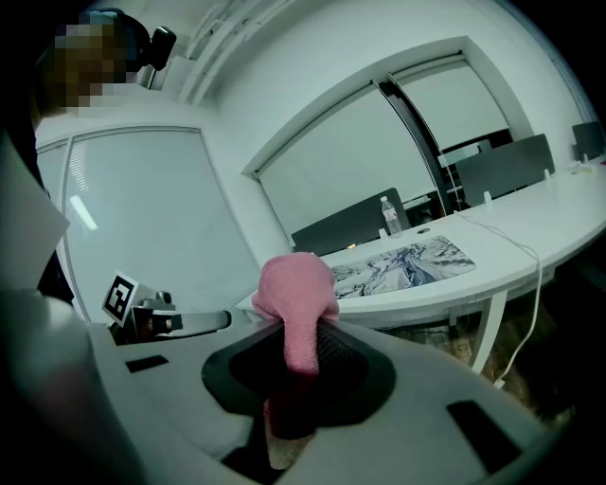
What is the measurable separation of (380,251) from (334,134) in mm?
900

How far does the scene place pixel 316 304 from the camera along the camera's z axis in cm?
10.4

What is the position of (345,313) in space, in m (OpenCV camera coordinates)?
(0.124, 0.198, 0.381)

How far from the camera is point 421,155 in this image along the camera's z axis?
0.67 m

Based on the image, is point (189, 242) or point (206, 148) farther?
point (206, 148)

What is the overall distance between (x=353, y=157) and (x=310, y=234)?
0.65 meters

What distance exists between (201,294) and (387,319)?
98.2 centimetres

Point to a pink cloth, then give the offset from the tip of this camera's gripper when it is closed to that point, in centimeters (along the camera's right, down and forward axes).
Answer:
(295, 295), offset (0.2, -1.4, -0.1)

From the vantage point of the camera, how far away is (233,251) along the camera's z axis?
3.402 ft

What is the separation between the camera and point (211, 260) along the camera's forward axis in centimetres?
89.0

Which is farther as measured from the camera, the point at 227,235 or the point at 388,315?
the point at 227,235

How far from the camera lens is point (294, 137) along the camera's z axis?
1.04 meters

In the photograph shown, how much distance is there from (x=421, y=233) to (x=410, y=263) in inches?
11.27

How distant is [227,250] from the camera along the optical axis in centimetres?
100.5

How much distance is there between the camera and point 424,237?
0.52m

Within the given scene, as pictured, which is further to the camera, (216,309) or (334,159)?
(334,159)

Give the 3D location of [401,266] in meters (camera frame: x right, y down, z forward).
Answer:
(0.338, 0.076, 0.430)

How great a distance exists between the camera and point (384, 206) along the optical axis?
0.69 m
